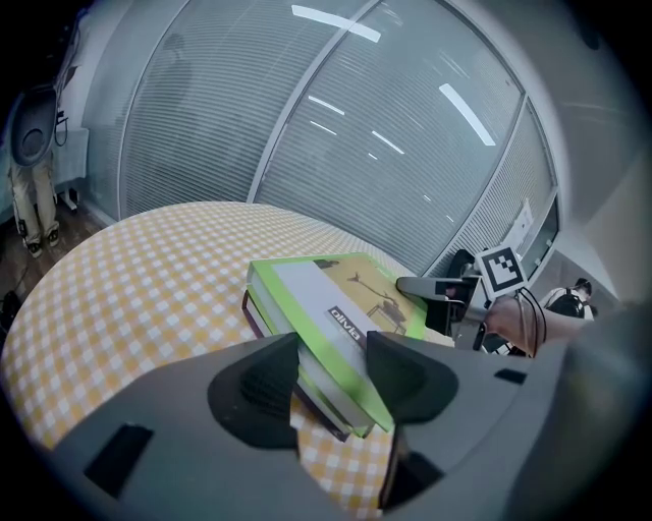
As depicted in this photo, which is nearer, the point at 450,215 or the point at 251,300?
the point at 251,300

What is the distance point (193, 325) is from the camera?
10.9 centimetres

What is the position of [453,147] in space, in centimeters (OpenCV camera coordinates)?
(63.1, -56.9, 53.5)

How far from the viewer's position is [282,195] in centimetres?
65.6

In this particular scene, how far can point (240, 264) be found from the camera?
20.5 centimetres

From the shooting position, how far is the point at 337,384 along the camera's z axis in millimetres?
78

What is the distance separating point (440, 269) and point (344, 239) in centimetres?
78.8

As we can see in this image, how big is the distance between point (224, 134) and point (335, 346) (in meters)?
0.86

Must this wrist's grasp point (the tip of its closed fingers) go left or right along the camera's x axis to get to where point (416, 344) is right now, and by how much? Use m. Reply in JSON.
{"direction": "right", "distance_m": 0.034}

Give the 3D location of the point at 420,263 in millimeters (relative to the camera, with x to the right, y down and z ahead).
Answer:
(574, 20, 874)

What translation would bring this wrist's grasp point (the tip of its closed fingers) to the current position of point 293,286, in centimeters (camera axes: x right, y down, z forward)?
(-3.5, -3.2, 1.0)

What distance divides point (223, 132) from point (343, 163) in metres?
0.56

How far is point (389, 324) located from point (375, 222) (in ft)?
2.18

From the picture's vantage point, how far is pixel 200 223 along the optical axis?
0.735 ft

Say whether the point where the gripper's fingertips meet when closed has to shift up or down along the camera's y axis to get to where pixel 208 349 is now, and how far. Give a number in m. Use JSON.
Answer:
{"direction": "down", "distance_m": 0.024}

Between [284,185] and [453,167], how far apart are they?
0.85 metres

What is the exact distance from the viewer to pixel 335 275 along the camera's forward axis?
0.601 feet

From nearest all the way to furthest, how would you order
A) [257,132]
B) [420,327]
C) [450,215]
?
[420,327], [257,132], [450,215]

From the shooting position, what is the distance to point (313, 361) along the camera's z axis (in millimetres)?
89

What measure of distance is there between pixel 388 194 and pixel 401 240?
266 mm

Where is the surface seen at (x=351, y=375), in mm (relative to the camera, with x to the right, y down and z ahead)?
(15, 75, 84)

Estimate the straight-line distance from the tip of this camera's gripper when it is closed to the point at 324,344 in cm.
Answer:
1.7

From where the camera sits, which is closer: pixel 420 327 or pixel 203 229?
pixel 420 327

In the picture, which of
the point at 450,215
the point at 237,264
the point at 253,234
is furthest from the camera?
the point at 450,215

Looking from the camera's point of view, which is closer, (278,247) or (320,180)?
(278,247)

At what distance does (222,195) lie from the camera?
0.62 meters

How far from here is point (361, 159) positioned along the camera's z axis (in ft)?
1.93
